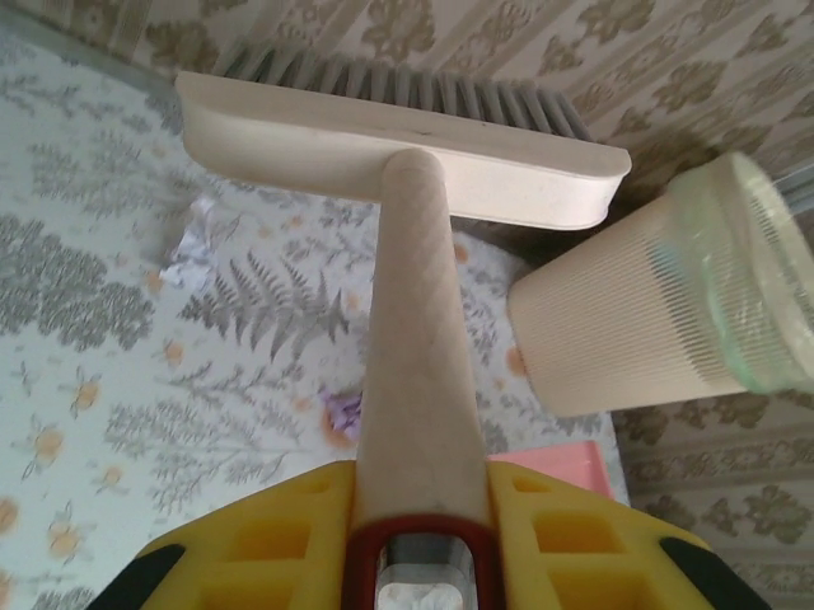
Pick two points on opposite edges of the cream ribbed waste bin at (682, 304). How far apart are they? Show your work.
Real span ≈ 21.8 cm
Edges: (652, 203), (673, 401)
Span in pixels = sqrt((673 - 652)^2 + (401 - 203)^2) = 199 px
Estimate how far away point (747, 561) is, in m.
0.624
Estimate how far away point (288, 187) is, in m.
0.162
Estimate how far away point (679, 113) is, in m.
0.551
